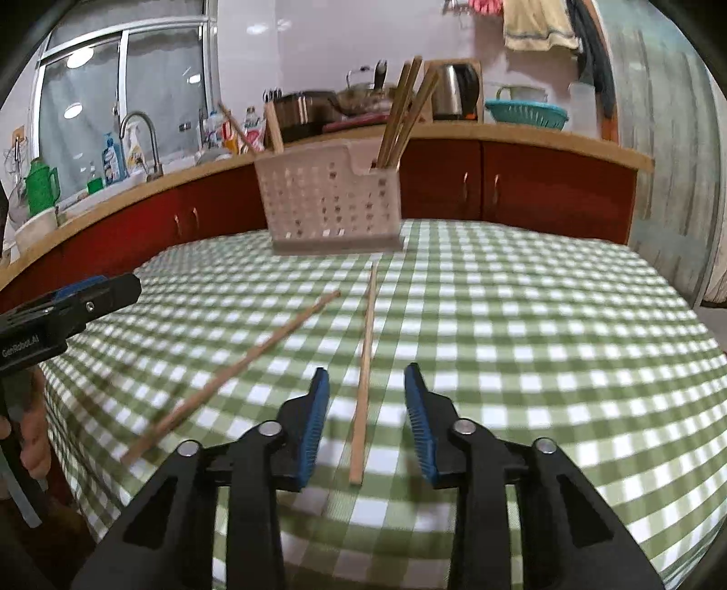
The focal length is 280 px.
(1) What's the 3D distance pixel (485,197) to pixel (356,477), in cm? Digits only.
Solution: 62.2
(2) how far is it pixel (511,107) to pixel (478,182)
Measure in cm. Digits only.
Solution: 36.4
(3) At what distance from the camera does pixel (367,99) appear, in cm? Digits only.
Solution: 74.6
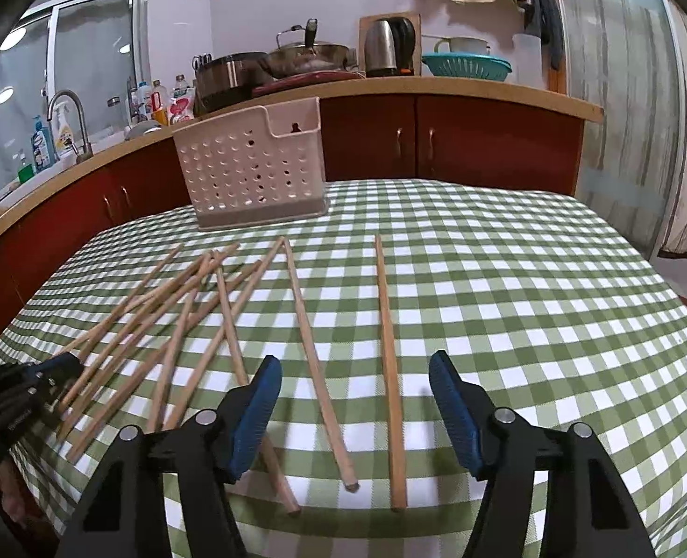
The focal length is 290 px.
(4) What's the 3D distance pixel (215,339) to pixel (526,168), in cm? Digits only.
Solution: 62.1
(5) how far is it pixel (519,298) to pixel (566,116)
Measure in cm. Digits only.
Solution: 49.2
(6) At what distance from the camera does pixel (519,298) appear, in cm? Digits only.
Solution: 18.7
